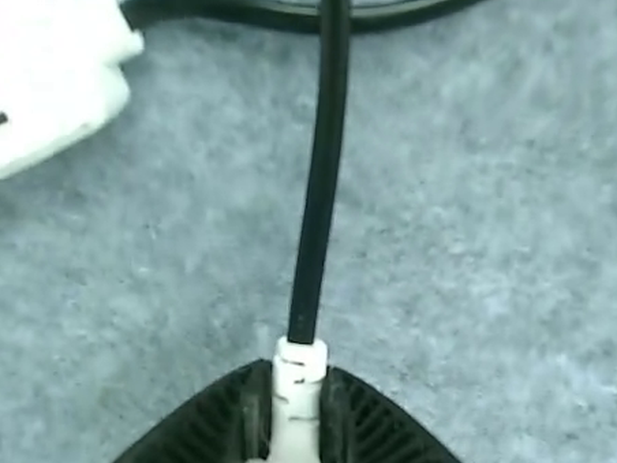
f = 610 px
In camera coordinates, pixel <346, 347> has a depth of five inches.
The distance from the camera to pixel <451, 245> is five inches.
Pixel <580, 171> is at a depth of five inches.
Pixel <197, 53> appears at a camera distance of five inches.
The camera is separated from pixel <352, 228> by five inches.
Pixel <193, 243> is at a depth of five inches.
